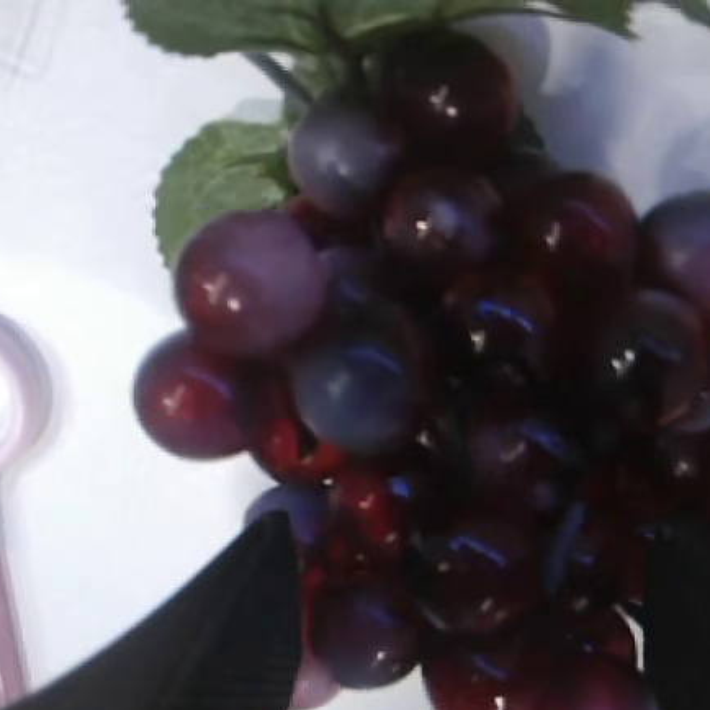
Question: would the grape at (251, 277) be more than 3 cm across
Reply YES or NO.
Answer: NO

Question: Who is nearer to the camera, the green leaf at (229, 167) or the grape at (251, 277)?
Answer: grape

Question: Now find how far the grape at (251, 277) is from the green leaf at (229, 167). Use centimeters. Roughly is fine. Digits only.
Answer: 7

